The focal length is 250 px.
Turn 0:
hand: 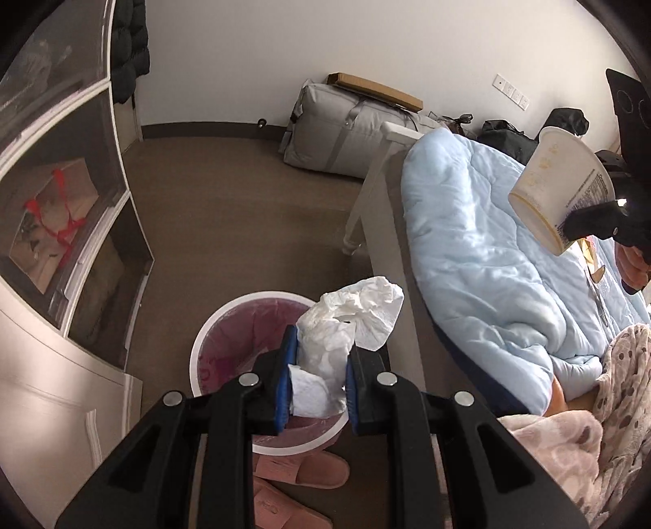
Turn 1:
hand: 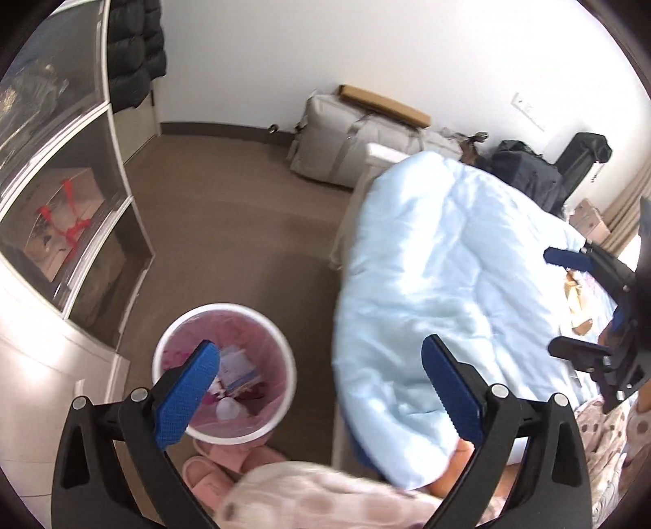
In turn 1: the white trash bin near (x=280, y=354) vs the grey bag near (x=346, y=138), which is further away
Farther: the grey bag
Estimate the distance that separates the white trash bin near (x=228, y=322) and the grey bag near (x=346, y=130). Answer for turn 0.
Estimated: 83.3 cm.
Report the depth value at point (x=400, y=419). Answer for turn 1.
Around 20.3 cm.
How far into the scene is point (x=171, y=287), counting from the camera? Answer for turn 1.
Its depth is about 71.2 cm.
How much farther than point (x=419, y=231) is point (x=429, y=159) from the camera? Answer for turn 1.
Roughly 10.2 cm farther from the camera.
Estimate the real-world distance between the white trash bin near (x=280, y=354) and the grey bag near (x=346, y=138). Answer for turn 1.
Estimated: 81.4 cm.
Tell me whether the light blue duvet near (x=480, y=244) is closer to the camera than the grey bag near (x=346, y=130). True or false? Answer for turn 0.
true
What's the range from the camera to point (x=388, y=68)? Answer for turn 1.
It's about 85.0 cm away.
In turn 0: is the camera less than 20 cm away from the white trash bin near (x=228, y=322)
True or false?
false
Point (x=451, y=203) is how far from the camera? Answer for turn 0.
32.4 cm, roughly.
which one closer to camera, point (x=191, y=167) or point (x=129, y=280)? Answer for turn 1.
Point (x=129, y=280) is nearer the lens.
